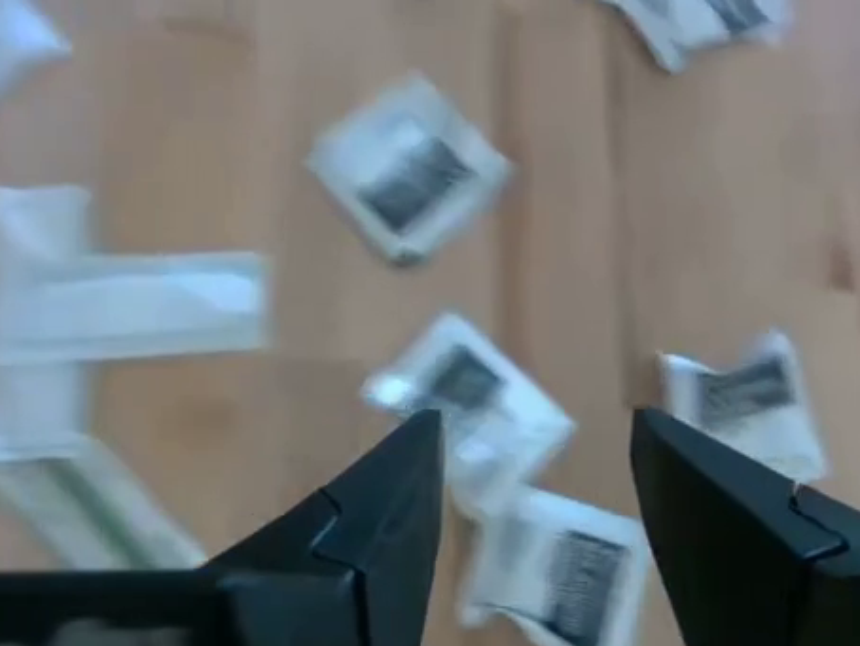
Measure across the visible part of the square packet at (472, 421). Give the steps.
True span ~ 5.8 cm
Endpoints: (405, 354), (529, 478)
Span in pixels = sqrt((529 - 405)**2 + (478 - 354)**2) = 175 px
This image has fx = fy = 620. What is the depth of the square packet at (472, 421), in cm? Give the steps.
Depth = focal length * true span / span in pixels = 620 * 5.8 / 175 = 20.5 cm
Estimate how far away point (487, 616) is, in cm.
19.5
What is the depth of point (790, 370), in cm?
21.6
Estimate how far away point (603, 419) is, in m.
0.21
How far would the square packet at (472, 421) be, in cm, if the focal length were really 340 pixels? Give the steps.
Depth = focal length * true span / span in pixels = 340 * 5.8 / 175 = 11.3 cm
